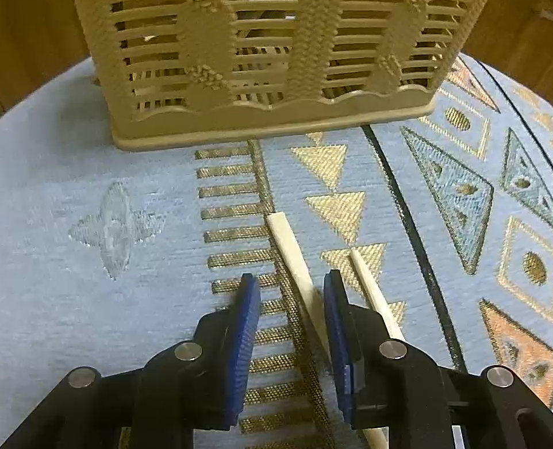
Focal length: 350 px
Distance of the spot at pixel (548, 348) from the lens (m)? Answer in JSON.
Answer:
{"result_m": 0.126}
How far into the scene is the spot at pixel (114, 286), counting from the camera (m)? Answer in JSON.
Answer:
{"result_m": 0.129}
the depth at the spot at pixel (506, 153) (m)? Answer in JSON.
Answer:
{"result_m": 0.183}
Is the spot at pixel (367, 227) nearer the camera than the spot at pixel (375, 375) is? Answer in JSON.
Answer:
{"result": false}
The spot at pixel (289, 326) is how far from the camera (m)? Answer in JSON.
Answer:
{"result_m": 0.128}
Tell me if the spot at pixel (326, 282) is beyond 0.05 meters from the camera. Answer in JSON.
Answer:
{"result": true}
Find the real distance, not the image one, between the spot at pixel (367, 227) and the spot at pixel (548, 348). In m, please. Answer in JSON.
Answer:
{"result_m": 0.112}
